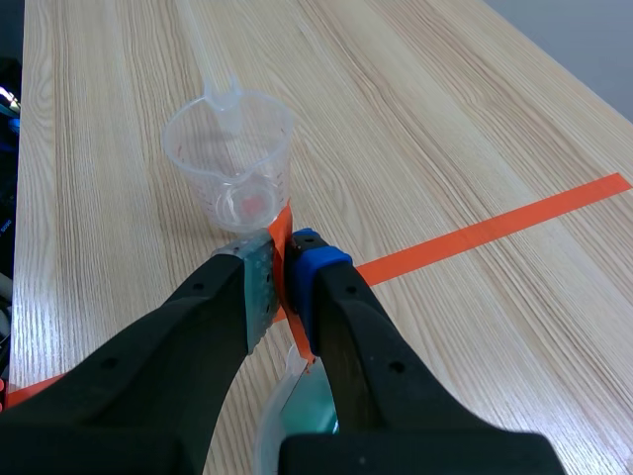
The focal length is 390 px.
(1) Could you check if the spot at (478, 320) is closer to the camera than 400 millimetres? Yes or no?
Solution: yes
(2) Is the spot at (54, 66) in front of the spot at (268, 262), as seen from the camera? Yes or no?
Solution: no
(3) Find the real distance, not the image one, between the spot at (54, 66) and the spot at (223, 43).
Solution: approximately 208 millimetres
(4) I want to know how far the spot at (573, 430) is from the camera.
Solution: approximately 248 millimetres
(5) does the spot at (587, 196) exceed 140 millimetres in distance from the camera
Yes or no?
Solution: yes
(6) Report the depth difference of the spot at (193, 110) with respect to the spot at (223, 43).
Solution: approximately -184 millimetres
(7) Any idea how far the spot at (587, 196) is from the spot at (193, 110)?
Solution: approximately 349 millimetres
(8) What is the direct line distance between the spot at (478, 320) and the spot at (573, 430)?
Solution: approximately 89 millimetres
